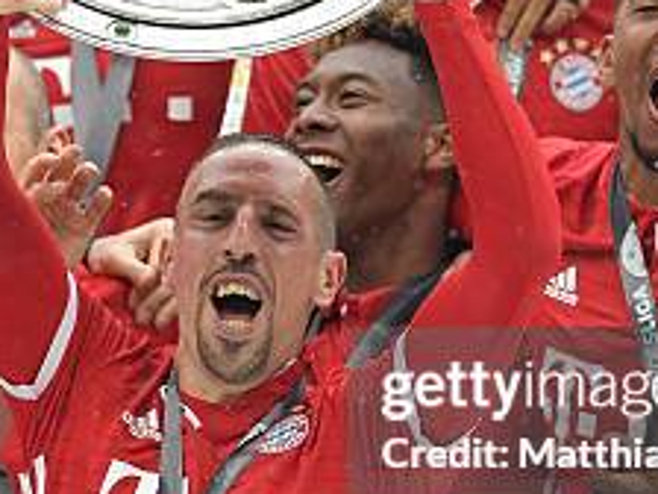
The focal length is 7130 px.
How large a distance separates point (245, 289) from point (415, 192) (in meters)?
1.48

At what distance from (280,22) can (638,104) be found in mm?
2096

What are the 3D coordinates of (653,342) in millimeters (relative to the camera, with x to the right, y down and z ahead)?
(522, 153, 11467)

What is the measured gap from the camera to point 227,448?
1058cm

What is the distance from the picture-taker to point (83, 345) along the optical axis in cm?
1078

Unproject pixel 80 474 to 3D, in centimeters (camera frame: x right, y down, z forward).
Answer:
(-37, 34, 1059)

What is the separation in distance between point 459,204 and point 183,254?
149cm

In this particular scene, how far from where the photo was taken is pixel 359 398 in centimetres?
1069

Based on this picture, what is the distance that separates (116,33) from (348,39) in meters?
2.58

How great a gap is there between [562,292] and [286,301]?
110cm

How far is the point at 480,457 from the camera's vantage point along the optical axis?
443 inches

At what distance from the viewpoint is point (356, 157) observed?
39.3ft

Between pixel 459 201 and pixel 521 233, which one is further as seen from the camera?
pixel 459 201

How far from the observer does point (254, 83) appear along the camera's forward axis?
13.2 m

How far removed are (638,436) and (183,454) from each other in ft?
3.84

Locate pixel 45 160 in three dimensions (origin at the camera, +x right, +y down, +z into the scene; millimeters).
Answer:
(-433, -132, 10868)

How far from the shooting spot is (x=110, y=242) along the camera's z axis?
11.7 m

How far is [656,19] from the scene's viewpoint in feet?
39.1

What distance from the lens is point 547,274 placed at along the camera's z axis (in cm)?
1045
